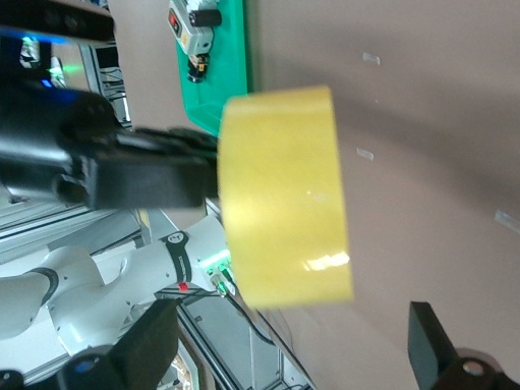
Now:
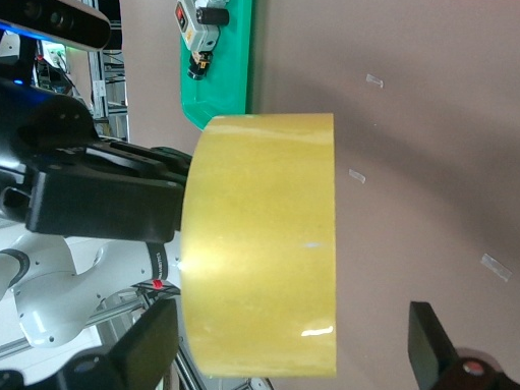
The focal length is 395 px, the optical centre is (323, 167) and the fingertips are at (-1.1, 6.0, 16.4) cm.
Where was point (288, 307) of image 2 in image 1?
[310, 248]
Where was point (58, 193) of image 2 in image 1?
[108, 176]
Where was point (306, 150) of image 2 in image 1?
[311, 120]
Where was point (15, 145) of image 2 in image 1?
[59, 139]
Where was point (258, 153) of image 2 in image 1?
[272, 126]
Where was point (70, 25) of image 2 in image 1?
[83, 27]
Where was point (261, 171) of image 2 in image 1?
[276, 141]
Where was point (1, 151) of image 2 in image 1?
[47, 145]
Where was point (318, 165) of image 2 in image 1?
[321, 132]
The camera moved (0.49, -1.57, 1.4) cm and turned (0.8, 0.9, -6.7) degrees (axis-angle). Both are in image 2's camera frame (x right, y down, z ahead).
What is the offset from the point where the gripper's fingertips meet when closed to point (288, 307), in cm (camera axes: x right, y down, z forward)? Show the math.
In image 1: (310, 248)
Lens distortion: small
Corrected for the turn = (310, 248) rotated by (-0.8, -0.9, 6.7) degrees = (294, 251)
Shift in y = 251 - 307 = -56 px
Pixels from centre = 251 - 167 = 84 px
Depth = (focal length * move down - pixels from centre * move ahead) / shift = (395 * (-1.57) - 84 * 1.4) / (-56) = (-620.15 - 117.6) / (-56) = -737.75 / (-56) = 13.2 cm
Right of the camera = (x - centre x) * depth / focal length = (288 - 323) * 13.2 / 395 = -1.2 cm
Down from the camera = (y - centre y) * depth / focal length = (307 - 167) * 13.2 / 395 = 4.7 cm
Offset = (right, down, depth) - fingertips = (-1.2, 4.7, 13.2) - (-1.1, 6.0, 16.4) = (-0.1, -1.3, -3.2) cm
Between the fingers? maybe
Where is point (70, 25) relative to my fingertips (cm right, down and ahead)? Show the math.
In image 1: (83, 27)
Lens distortion: small
Corrected for the turn = (83, 27) rotated by (-0.8, -0.9, 6.7) degrees = (94, 4)
Shift in x = 94 - 70 = 24 px
Pixels from centre = 94 - 323 = -229 px
Depth = (focal length * move right - pixels from centre * move ahead) / shift = (395 * 0.49 - (-229) * 1.4) / 24 = (193.55 - (-320.6)) / 24 = 514.15 / 24 = 21.4 cm
Right of the camera = (x - centre x) * depth / focal length = (70 - 323) * 21.4 / 395 = -13.7 cm
Down from the camera = (y - centre y) * depth / focal length = (25 - 167) * 21.4 / 395 = -7.7 cm
Offset = (right, down, depth) - fingertips = (-13.7, -7.7, 21.4) - (-1.1, 6.0, 16.4) = (-12.6, -13.7, 5.0) cm
Between the fingers? no
